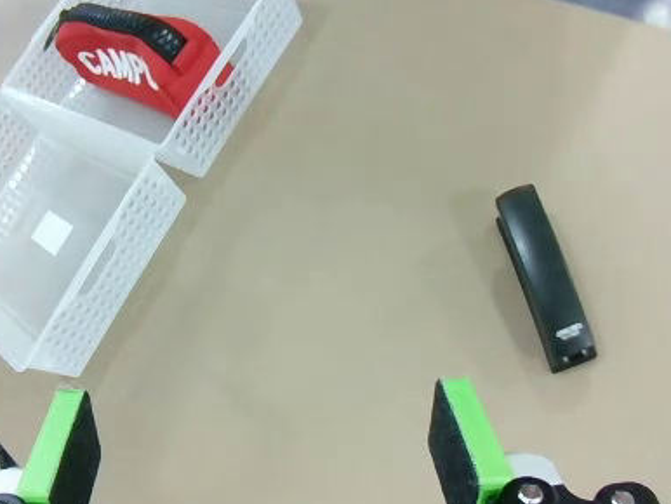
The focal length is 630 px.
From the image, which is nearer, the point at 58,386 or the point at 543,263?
the point at 543,263

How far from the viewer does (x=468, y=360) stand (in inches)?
16.61

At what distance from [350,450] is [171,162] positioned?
0.280 m

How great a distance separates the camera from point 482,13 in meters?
0.527

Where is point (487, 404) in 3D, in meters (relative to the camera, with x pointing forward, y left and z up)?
(0.406, -0.102, -0.101)

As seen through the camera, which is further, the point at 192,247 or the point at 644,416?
the point at 192,247

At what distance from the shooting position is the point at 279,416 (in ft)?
1.483

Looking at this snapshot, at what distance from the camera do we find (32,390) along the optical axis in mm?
538

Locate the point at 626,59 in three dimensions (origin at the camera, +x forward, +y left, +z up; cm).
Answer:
(46.2, -24.1, 15.1)

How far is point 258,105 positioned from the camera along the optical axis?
57.4cm

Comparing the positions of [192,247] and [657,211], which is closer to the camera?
[657,211]

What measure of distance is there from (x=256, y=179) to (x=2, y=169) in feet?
1.103

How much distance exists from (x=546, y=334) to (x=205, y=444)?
26.1 cm

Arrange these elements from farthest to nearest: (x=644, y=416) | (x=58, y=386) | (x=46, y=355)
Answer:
1. (x=58, y=386)
2. (x=46, y=355)
3. (x=644, y=416)

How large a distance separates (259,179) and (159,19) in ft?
0.563

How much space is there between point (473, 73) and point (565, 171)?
0.120 metres

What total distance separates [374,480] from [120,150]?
357 millimetres

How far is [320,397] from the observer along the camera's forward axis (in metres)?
0.447

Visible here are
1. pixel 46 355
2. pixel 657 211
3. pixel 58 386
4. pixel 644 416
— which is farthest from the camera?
pixel 58 386

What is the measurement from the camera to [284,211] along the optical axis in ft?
1.704

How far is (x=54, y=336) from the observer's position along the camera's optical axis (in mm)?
473

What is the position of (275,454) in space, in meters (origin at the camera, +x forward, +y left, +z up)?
(0.441, 0.041, -0.147)

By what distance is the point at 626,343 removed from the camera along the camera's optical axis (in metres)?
0.389
